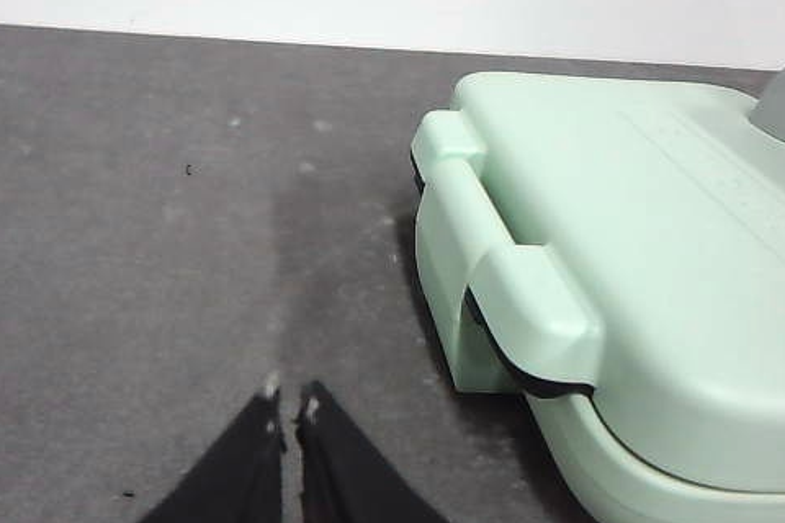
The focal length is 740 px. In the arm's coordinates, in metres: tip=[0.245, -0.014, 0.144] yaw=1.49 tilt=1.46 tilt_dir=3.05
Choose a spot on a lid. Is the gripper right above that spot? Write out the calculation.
Lid: pixel (645, 285)
Where the gripper would land: below the picture
Offset right in the picture ≈ 0.111 m
Offset up in the picture ≈ 0.103 m
Picture right, in the arm's axes = (cos(yaw), sin(yaw)) = (cos(1.49), sin(1.49)) = (0.081, 0.997)
Picture up, in the arm's axes = (-sin(yaw), cos(yaw)) = (-0.997, 0.081)
Move = offset right * picture right + offset up * picture up = 0.111 * (0.081, 0.997) + 0.103 * (-0.997, 0.081) = (-0.094, 0.119) m
Goal = tip + move = (0.245, -0.014) + (-0.094, 0.119) = (0.151, 0.105) m
Distance to move = sqrt((-0.094)^2 + 0.119^2) = 0.152 m
Lined up (within 0.02 m)? 0.152 >= 0.02, so no
